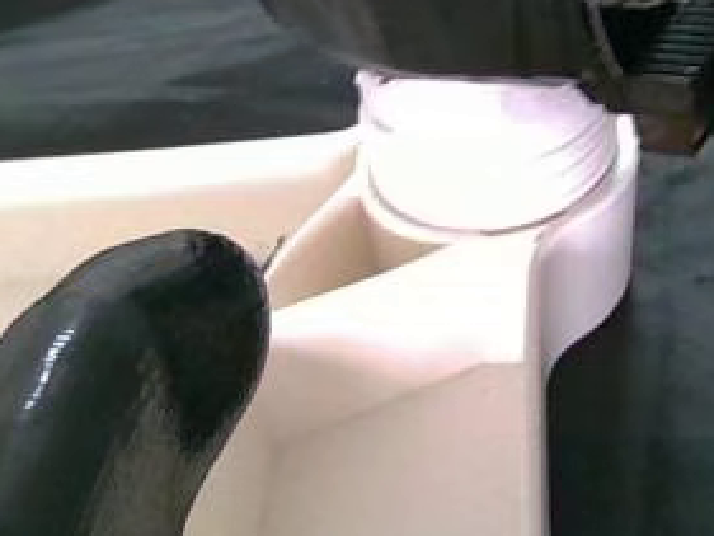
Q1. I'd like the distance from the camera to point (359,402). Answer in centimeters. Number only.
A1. 19.5

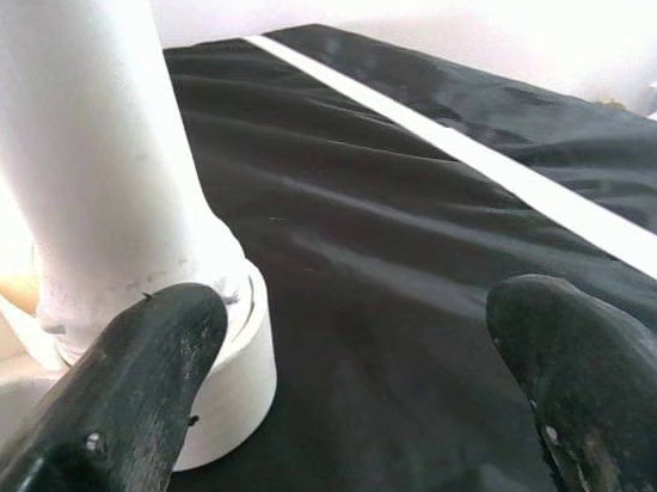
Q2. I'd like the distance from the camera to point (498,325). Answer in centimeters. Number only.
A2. 9.9

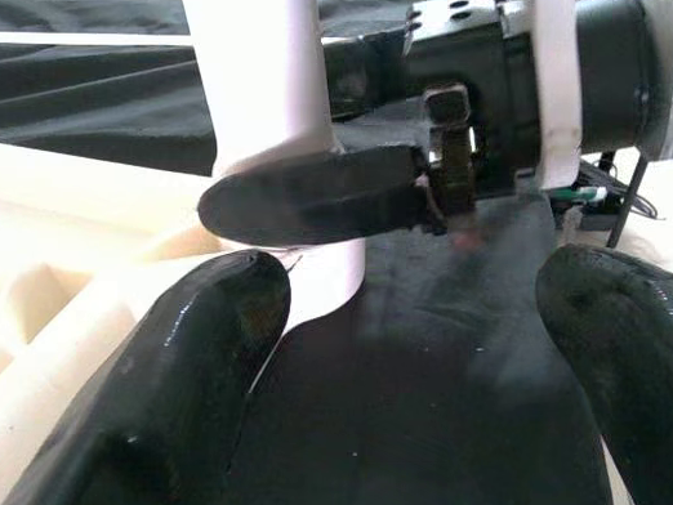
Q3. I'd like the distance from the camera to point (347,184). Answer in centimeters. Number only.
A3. 14.2

